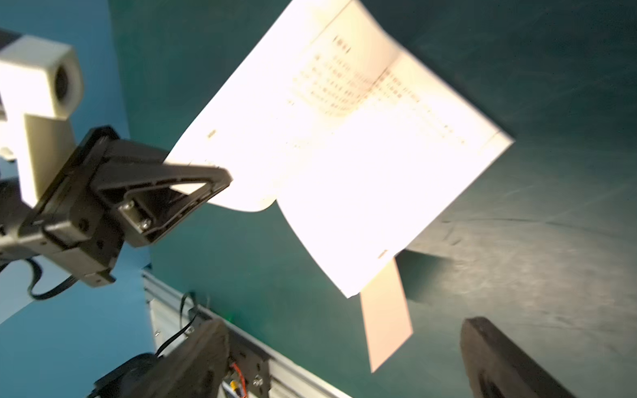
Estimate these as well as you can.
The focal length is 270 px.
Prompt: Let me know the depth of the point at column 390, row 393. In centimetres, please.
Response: 25.5

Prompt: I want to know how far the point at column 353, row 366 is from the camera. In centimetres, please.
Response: 27.8

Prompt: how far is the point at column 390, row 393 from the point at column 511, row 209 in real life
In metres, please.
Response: 0.192

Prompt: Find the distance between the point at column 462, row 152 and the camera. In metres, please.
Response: 0.178

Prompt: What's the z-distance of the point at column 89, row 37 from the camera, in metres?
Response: 0.496

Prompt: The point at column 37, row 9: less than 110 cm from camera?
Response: Yes.

